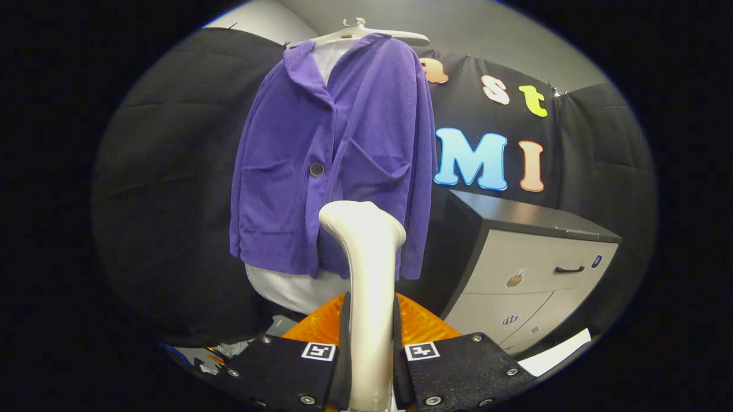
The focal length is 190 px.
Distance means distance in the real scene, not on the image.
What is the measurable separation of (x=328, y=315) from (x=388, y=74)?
378 millimetres

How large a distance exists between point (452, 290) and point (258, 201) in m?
0.392

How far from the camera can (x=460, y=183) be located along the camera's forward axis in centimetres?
76.6

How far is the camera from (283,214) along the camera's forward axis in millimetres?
308

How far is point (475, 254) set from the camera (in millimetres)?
254

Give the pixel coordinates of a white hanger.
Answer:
[365,31]

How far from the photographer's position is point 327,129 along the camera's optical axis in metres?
0.272

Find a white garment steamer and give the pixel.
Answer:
[365,264]

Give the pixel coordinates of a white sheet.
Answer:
(555, 353)

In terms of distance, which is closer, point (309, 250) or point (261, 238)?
point (309, 250)

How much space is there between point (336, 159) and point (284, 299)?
1.032 ft

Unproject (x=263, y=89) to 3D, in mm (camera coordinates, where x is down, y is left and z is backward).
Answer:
(-289, 224, -303)

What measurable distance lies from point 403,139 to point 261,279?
0.393 m

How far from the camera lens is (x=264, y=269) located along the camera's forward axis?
318 millimetres

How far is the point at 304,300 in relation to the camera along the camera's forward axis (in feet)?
1.011

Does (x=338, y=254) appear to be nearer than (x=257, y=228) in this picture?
Yes

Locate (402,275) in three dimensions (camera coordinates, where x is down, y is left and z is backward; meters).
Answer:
(0.136, -0.061, -0.309)

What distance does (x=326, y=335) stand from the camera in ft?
0.248

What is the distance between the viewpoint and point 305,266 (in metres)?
0.293

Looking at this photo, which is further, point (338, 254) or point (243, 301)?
point (243, 301)

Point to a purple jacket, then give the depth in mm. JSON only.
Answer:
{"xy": [335, 163], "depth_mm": 258}
